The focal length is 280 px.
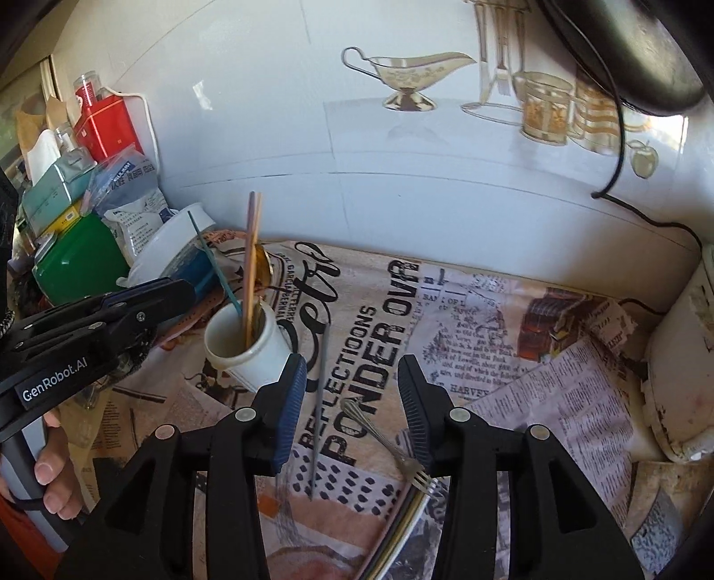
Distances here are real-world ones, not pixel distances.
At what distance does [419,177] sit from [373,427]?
290 millimetres

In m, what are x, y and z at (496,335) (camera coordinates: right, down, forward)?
(0.197, 0.055, 0.328)

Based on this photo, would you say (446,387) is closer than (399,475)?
No

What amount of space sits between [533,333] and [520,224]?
0.152m

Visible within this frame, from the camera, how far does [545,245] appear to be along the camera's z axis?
0.282m

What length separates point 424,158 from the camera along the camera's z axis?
273 millimetres

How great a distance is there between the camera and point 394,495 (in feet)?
0.740

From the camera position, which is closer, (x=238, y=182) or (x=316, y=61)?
(x=316, y=61)

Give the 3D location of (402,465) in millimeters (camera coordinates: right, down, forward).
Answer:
(56, 180, 246)

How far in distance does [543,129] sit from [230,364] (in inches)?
15.84

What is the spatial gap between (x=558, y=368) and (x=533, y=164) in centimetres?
25.5

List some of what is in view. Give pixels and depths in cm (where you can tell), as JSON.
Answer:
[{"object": "teal chopstick", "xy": [214, 263]}, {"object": "yellow chopstick", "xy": [251, 286], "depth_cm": 29.4}, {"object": "tiled wall", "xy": [402, 188], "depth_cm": 31.3}, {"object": "red box", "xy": [105, 125]}, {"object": "newspaper-print cloth", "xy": [491, 339], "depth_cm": 32.7}, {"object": "green tin", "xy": [78, 263]}]

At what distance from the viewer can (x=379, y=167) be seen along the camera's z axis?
0.303 m

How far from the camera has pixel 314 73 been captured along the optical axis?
0.232 metres

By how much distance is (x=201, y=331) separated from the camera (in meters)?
0.413

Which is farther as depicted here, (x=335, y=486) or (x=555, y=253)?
(x=555, y=253)

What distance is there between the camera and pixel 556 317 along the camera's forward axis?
0.325 meters

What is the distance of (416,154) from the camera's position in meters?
0.274
